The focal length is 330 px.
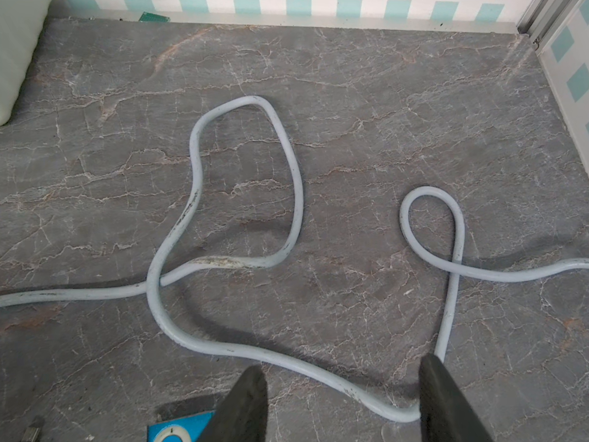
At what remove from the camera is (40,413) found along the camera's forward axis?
0.230m

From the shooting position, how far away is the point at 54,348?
24.4 cm

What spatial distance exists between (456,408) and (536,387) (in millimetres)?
214

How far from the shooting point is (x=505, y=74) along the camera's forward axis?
12.77 inches

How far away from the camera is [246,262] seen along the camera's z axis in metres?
0.227

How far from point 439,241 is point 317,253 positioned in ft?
0.335

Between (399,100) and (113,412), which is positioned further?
(399,100)

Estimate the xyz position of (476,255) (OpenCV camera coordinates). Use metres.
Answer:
(0.151, 0.026, 0.253)

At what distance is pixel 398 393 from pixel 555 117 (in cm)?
30.1

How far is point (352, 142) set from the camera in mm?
297

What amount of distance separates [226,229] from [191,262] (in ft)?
0.190

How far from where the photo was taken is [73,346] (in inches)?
9.60

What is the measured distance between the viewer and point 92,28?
1.155 ft

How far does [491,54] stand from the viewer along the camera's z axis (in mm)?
335

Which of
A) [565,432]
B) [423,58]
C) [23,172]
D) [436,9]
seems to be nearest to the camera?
[565,432]

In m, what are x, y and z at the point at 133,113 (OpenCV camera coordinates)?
(-0.142, -0.091, 0.313)

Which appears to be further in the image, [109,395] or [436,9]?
[436,9]

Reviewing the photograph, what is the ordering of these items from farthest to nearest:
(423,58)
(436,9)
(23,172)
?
1. (436,9)
2. (423,58)
3. (23,172)

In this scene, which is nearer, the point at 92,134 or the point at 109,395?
the point at 109,395

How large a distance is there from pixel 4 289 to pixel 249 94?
23.1cm

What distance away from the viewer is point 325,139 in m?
0.298

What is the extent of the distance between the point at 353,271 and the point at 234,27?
0.894 feet

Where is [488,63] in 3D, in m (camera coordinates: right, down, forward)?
(0.216, -0.164, 0.330)
